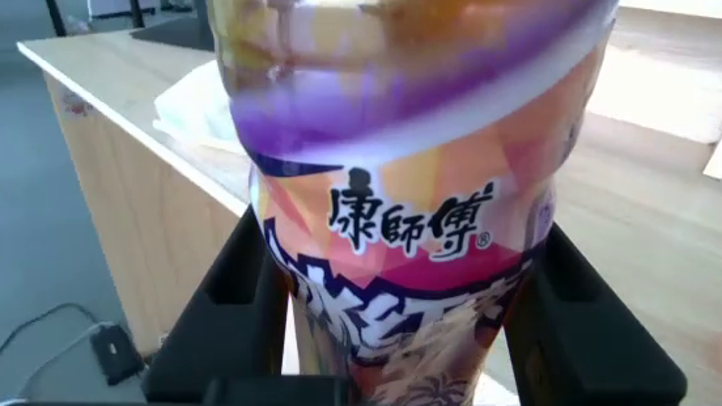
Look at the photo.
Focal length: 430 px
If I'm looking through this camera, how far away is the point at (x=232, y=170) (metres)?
0.458
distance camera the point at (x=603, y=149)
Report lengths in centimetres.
52.5
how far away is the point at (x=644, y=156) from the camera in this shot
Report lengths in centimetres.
51.3
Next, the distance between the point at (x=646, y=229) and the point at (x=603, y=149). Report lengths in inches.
6.6
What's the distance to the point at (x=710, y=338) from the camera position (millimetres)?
294
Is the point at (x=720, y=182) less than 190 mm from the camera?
no
